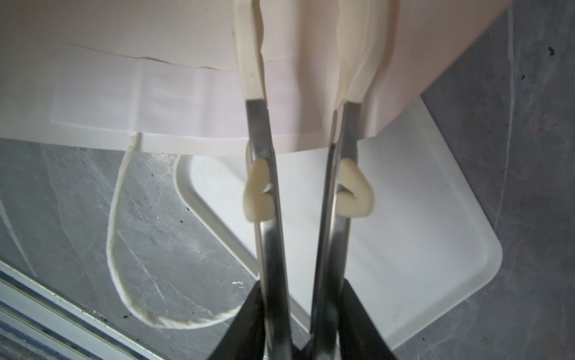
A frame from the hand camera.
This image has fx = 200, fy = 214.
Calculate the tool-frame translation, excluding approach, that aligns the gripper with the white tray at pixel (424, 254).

0.139 m right, 0.089 m down

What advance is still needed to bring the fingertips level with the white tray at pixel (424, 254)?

0.100 m

